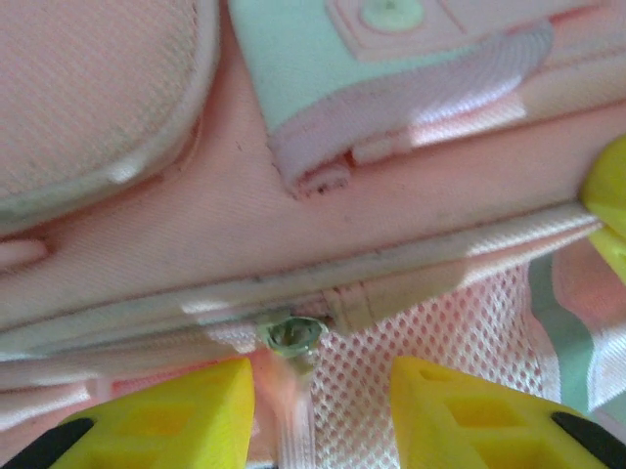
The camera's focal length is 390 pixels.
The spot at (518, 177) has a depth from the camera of 7.7 cm.
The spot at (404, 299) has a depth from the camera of 8.1 cm.
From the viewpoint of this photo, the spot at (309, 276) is 7.6 cm away.
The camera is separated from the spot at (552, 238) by 7.8 cm.
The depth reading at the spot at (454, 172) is 7.8 cm.
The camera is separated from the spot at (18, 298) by 7.2 cm.
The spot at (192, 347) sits 8.4 cm from the camera.
